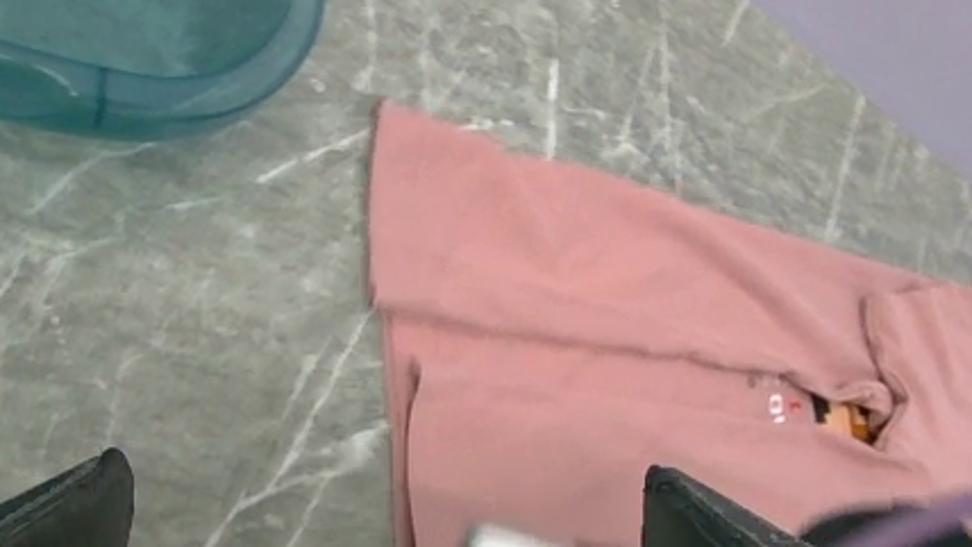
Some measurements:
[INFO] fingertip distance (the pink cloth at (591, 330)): 36.5 centimetres
